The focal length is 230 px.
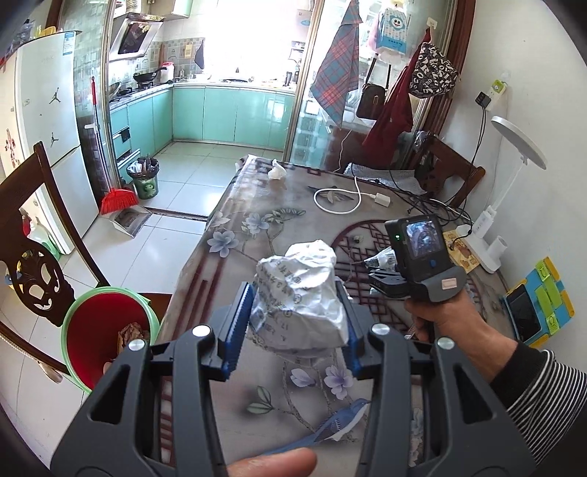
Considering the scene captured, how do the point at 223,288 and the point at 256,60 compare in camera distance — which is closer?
the point at 223,288

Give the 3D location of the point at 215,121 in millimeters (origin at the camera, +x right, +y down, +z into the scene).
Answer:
(-901, -1280, 2325)

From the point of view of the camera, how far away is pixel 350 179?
0.702 m

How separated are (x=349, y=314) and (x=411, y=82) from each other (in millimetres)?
1086

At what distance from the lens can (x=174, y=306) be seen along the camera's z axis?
0.964 feet

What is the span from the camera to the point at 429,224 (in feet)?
0.884

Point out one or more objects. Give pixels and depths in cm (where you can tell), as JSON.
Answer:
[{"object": "crumpled paper wad", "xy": [299, 294], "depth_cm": 9.5}, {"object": "red bin", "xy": [98, 330]}]

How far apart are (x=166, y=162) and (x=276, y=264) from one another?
95.45 inches

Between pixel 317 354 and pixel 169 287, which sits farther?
pixel 169 287

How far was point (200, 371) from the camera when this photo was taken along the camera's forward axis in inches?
2.25

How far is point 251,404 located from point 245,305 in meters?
0.217

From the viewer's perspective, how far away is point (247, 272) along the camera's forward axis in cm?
37.2

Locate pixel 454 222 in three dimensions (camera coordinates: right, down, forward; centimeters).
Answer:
(58.2, -3.0, 66.1)

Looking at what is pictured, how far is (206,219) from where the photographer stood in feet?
5.000

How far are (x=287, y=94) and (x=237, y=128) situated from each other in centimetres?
70.8

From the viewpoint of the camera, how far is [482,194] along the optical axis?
2.135 feet

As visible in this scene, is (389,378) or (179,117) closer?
(389,378)

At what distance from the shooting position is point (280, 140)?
2.526m
